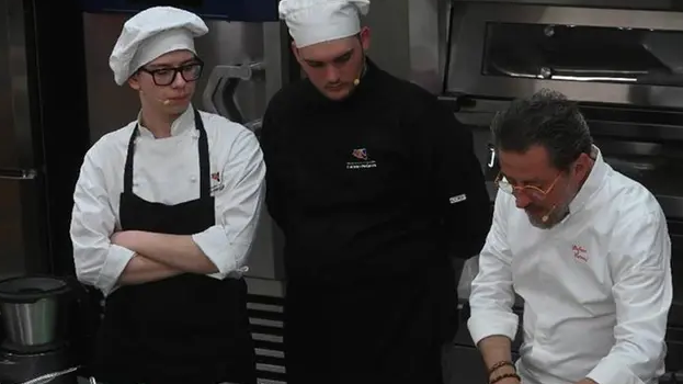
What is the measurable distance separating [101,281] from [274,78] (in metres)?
1.93

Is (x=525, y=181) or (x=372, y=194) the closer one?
(x=525, y=181)

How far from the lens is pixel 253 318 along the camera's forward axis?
8066 mm

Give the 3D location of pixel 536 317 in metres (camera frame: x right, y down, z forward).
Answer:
(0.38, 0.25, 5.21)

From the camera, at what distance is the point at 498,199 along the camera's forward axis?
211 inches

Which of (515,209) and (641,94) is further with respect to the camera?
(641,94)

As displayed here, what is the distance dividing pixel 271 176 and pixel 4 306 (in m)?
1.11

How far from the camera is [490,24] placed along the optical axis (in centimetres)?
697

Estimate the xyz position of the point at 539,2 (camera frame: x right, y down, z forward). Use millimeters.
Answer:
(502, -479, 6747)

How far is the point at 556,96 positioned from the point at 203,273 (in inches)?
42.3

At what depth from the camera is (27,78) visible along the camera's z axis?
8.17m

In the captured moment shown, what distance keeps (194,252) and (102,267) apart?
207 millimetres

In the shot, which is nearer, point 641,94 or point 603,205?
point 603,205

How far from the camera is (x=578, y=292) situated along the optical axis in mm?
5061

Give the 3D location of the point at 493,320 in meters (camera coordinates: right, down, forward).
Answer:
(0.30, 0.26, 5.32)

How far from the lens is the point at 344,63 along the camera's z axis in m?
5.97

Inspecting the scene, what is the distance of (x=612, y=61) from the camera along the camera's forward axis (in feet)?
22.1

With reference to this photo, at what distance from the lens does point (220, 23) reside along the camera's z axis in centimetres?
767

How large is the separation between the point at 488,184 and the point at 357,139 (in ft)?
3.22

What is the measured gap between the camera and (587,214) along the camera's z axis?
16.4 ft

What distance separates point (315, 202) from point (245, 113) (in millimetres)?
1540
